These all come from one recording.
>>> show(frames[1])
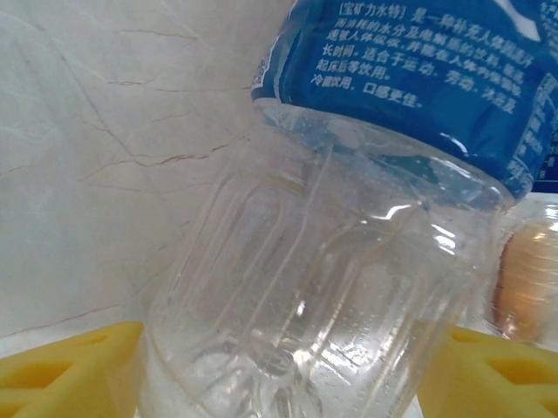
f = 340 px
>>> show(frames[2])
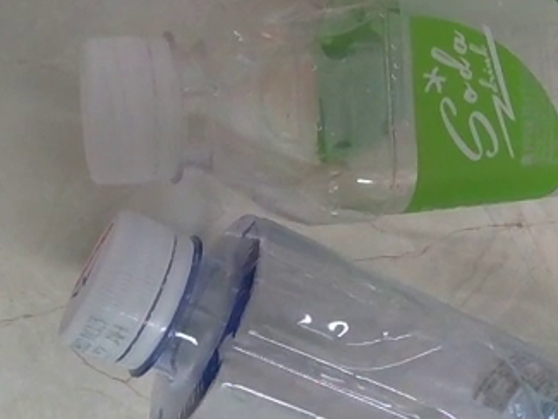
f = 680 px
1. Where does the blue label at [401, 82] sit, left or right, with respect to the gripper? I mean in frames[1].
Right.
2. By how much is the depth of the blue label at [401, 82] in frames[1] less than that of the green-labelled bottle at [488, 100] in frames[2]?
8.0cm.
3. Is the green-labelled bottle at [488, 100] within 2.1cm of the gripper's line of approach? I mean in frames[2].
No.
